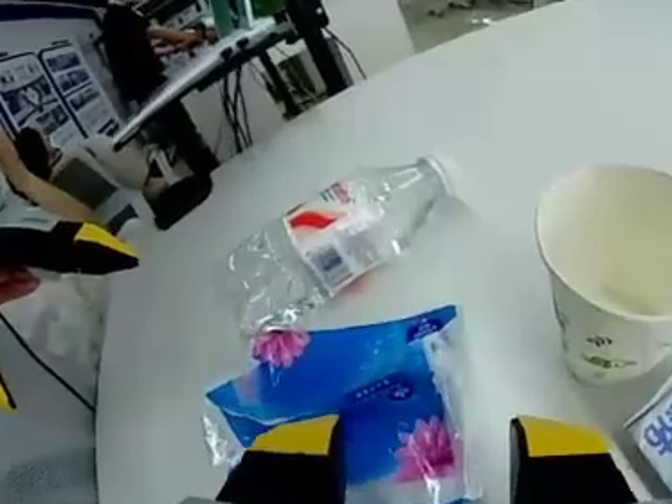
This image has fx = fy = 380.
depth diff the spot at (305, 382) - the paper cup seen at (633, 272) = 0.065 m
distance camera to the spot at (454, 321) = 0.183 m
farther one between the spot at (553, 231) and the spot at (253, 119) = the spot at (253, 119)
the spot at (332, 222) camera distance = 0.217 m
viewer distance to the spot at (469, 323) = 0.190 m
